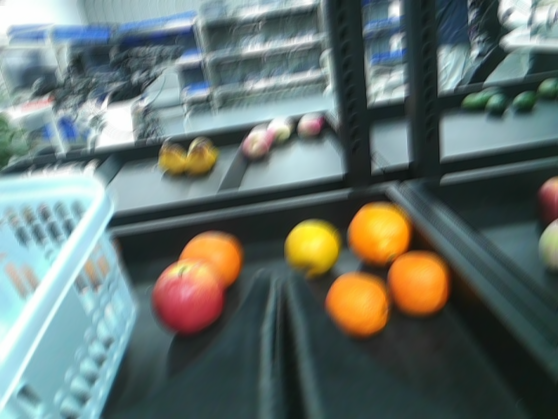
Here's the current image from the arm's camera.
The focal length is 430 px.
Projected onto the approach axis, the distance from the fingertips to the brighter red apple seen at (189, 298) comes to thirty-five centimetres.
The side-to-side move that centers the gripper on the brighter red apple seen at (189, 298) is eleven centimetres left.
